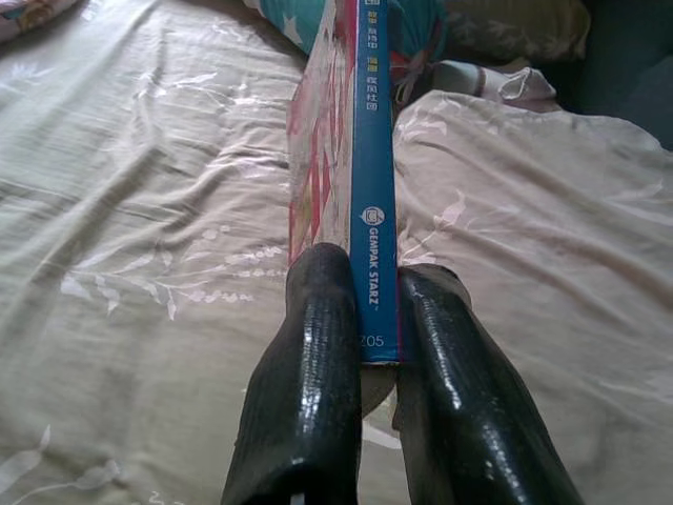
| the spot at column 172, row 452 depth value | 33cm |
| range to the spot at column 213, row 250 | 48cm |
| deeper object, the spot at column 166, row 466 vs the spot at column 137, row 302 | The spot at column 137, row 302 |
